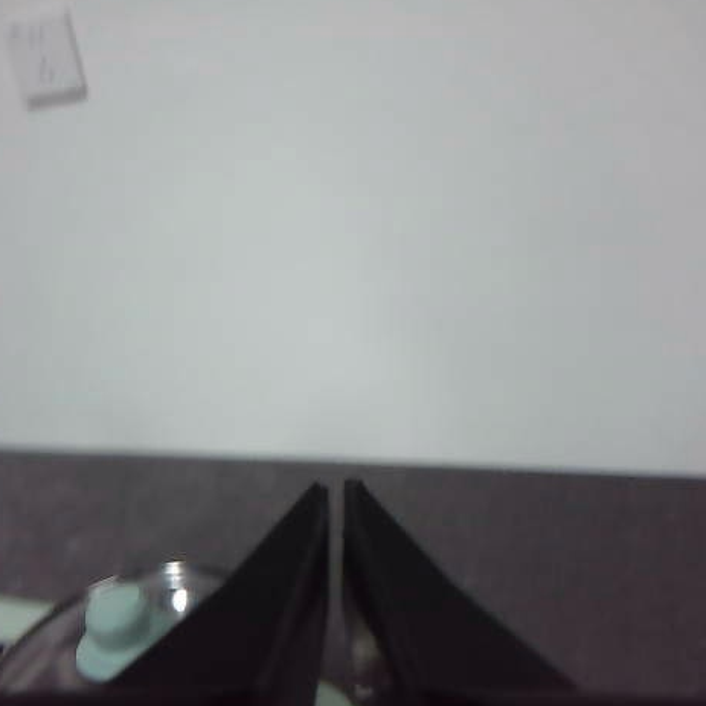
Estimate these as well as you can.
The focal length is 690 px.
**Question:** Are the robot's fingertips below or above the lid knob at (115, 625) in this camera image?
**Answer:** above

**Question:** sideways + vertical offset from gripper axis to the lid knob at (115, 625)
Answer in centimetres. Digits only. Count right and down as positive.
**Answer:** (-10.6, 17.9)

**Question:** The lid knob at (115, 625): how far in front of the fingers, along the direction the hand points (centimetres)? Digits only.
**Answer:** 15.9

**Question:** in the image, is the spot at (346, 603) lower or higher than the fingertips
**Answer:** lower

